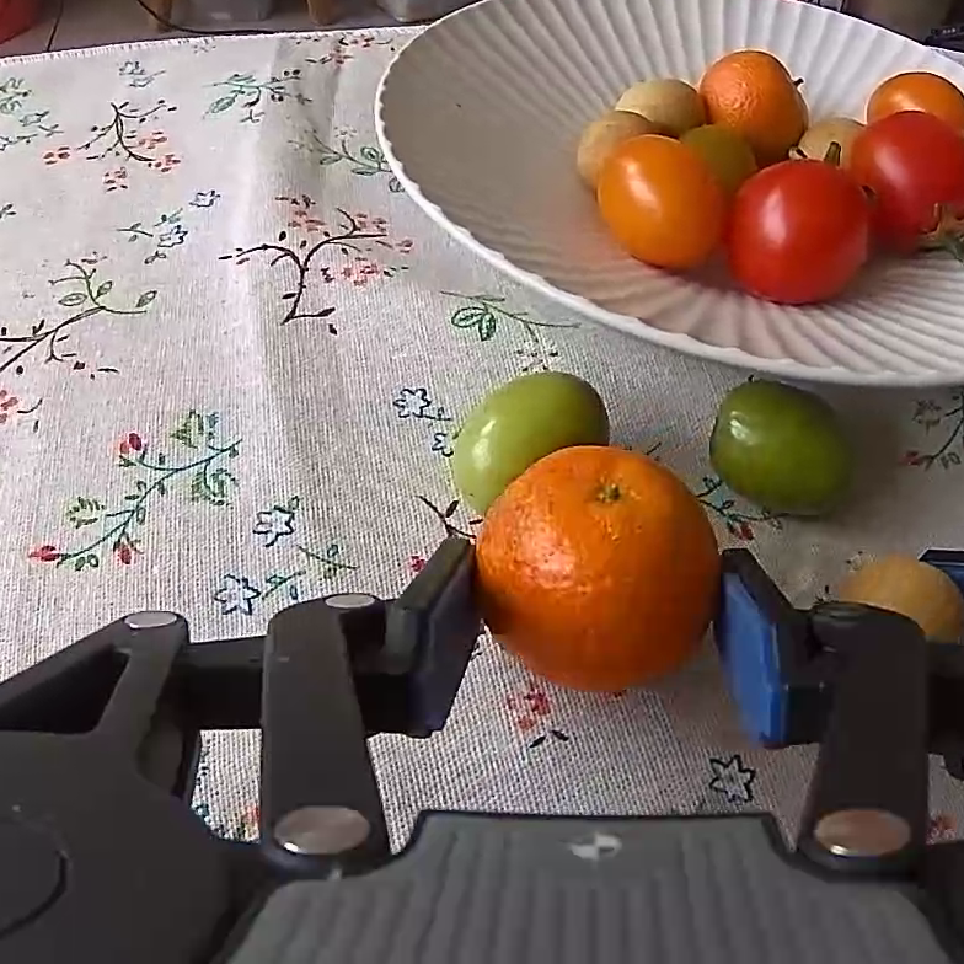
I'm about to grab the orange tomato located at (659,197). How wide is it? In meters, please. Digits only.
0.034
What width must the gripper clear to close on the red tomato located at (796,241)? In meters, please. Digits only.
0.035
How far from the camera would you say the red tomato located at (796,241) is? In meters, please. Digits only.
0.209
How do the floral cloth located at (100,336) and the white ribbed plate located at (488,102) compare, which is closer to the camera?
floral cloth
